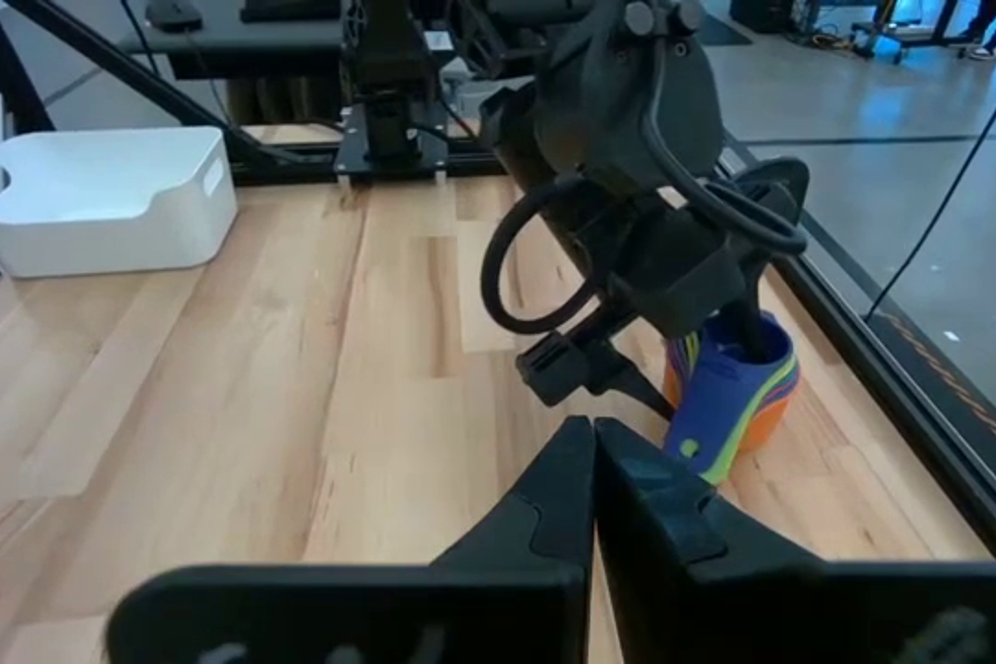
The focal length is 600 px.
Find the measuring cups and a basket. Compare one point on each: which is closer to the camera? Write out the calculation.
Measuring cups: pixel (731, 399), depth ≈ 33.3 cm
Basket: pixel (106, 185), depth ≈ 58.1 cm
Compare the depths: 33.3 < 58.1
Answer: measuring cups
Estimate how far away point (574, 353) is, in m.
0.330
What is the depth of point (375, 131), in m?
0.662
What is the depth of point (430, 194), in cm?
66.0
